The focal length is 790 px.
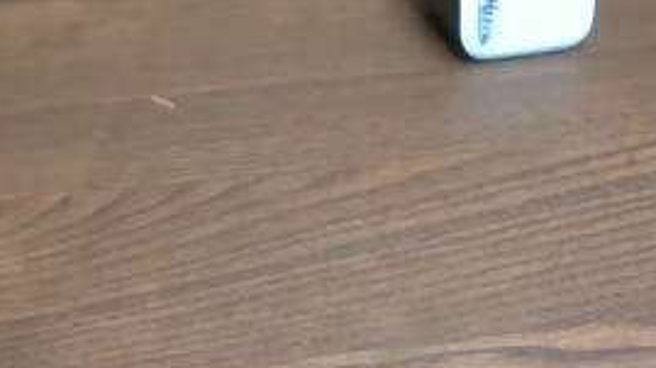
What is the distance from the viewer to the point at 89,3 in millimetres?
575

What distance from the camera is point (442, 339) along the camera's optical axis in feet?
1.065

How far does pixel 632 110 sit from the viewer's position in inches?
17.99

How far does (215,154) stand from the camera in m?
0.422

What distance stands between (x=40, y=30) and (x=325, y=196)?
275 millimetres

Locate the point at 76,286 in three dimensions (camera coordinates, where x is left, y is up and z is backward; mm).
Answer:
(110, -44, -343)

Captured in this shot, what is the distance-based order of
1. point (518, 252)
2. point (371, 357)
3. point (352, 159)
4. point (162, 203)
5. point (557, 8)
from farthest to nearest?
point (557, 8) > point (352, 159) > point (162, 203) > point (518, 252) > point (371, 357)

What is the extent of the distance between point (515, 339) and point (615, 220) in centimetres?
9.3

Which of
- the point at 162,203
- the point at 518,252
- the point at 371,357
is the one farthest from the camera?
the point at 162,203

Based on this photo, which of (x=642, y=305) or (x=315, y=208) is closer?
(x=642, y=305)

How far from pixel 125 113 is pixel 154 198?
85mm

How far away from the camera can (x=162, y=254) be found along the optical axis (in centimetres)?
36.1

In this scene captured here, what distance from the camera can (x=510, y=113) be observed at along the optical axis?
1.498 ft

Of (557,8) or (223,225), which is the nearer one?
(223,225)

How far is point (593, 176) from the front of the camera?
1.342 ft

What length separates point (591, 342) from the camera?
32.5 cm

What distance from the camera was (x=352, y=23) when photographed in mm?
546

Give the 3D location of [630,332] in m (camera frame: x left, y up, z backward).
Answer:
(-0.116, -0.057, -0.329)

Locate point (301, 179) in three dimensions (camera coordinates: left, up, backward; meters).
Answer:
(0.015, 0.003, -0.405)

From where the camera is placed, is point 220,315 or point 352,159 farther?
point 352,159

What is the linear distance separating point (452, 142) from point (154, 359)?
0.200m

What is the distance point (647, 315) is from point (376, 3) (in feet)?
1.018

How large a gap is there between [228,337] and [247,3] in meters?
0.317
